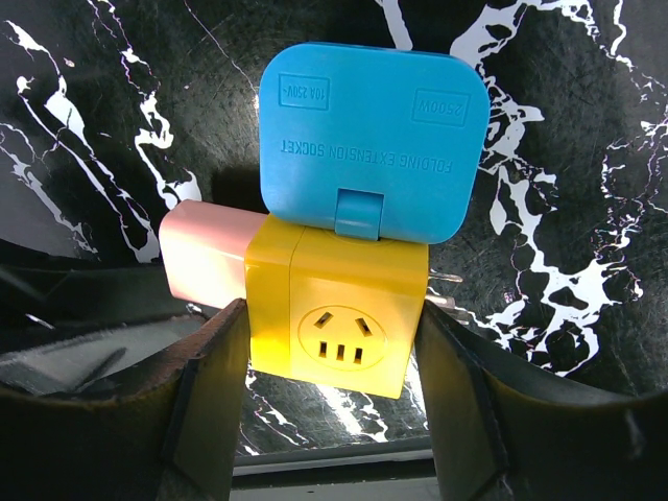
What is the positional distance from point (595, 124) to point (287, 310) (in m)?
0.13

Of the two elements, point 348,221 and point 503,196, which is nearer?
point 348,221

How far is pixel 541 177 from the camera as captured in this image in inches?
6.18

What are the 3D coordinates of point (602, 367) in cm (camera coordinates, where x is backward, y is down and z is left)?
(-20.4, 5.7, -13.3)

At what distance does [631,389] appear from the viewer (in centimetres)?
20.8

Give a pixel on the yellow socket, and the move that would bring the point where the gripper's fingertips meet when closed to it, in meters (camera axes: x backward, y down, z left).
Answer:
[339,303], offset (0.018, -0.004, -0.002)

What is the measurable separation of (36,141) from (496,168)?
0.675ft

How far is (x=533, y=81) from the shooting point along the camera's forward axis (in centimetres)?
13.9

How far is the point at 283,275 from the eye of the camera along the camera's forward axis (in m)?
0.13

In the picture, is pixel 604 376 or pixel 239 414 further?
pixel 604 376

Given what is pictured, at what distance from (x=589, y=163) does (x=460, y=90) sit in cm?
7.8

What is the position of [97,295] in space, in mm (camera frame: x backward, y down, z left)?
(-196, 20, 116)

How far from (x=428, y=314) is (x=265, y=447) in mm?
229

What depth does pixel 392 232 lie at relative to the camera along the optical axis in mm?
128

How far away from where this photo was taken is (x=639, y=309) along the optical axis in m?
0.18

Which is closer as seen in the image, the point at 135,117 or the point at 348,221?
the point at 348,221

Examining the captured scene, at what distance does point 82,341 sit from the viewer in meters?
0.16

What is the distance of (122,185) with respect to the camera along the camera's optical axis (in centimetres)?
19.4
